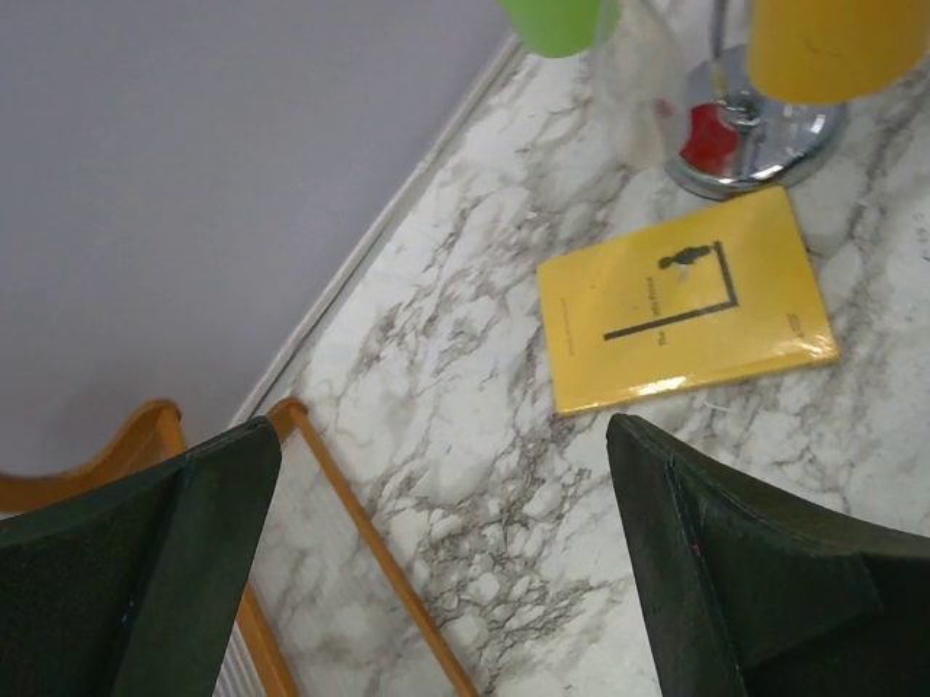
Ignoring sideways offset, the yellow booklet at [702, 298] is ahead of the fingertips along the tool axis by 24.7cm.
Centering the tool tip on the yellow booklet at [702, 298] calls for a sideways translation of 19.7cm to the right.
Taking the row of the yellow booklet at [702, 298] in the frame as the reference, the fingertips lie below it.
